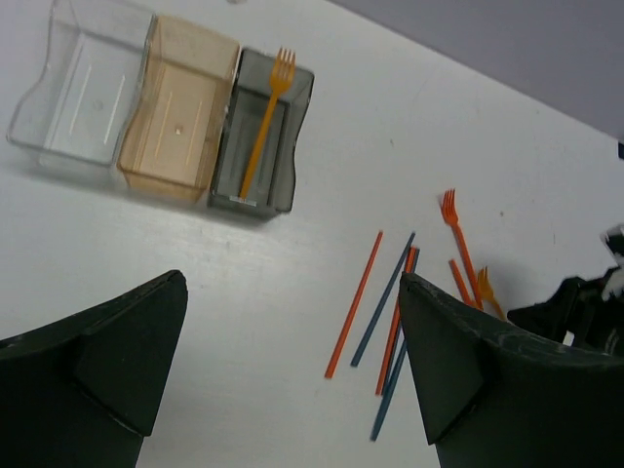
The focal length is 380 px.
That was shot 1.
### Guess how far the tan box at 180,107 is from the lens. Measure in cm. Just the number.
41.9

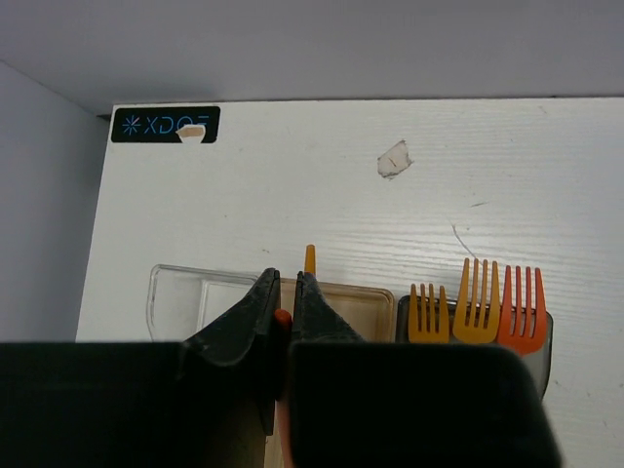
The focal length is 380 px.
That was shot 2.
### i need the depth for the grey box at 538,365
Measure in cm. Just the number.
20.3

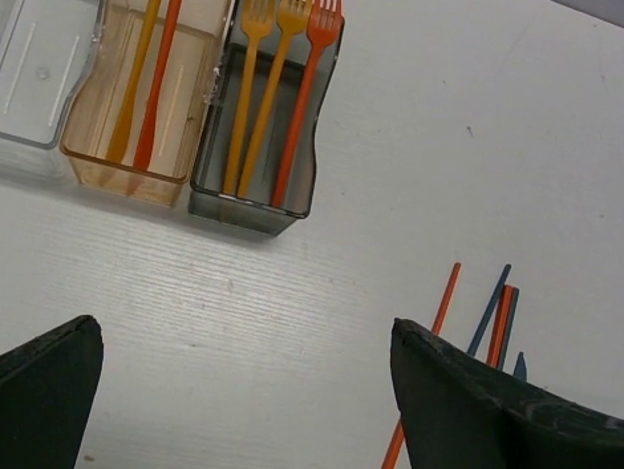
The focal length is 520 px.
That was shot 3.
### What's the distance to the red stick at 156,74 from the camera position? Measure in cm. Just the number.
36.3

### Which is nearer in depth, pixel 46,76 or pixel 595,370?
pixel 46,76

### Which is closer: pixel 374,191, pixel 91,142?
pixel 91,142

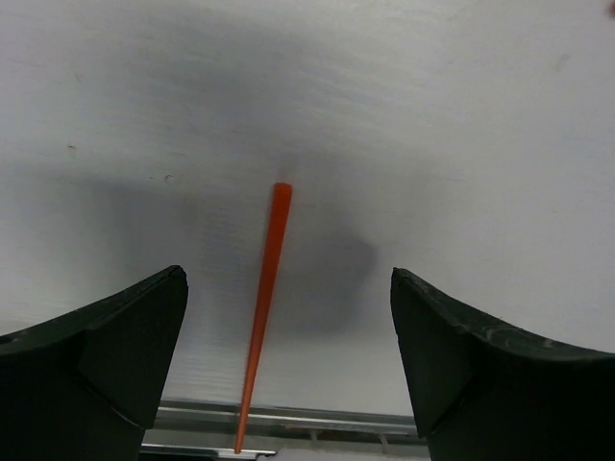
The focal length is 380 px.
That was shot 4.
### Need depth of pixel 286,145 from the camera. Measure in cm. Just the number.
13.7

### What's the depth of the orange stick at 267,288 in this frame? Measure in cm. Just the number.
17.1

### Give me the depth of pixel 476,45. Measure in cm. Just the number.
12.3

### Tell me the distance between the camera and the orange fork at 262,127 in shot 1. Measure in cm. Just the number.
40.9

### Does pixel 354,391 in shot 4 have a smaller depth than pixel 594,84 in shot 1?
yes

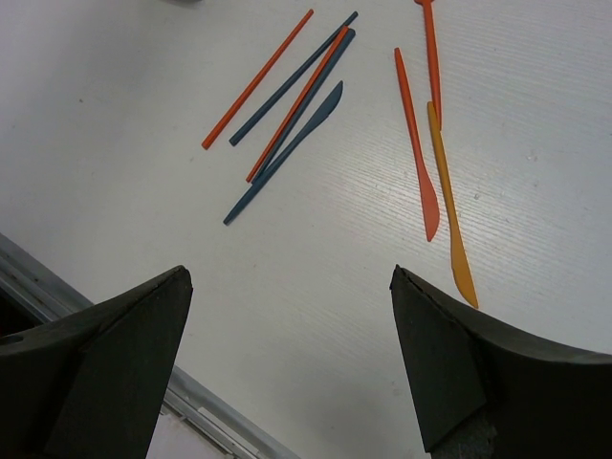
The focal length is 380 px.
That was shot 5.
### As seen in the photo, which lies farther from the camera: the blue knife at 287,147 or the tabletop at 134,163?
tabletop

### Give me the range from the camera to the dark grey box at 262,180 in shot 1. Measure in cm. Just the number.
43.6

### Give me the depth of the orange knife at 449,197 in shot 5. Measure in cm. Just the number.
33.0

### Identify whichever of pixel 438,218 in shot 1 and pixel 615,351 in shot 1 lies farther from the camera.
pixel 438,218 in shot 1

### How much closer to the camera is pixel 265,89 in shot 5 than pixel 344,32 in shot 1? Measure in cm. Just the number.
10.7

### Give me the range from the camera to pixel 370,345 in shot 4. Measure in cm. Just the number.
19.7

